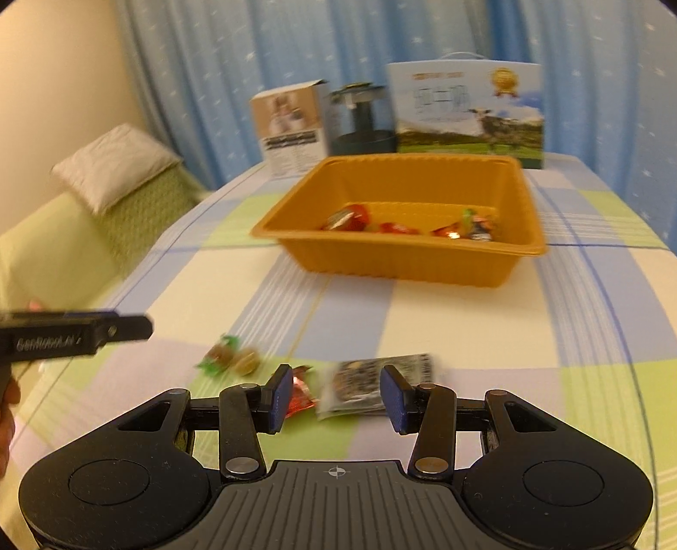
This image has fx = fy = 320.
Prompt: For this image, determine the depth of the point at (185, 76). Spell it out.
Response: One thousand eighty-eight millimetres

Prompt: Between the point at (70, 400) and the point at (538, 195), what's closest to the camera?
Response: The point at (70, 400)

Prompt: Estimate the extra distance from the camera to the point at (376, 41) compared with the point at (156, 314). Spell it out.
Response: Three hundred forty-one millimetres

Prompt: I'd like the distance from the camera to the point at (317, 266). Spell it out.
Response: Three hundred thirty-eight millimetres

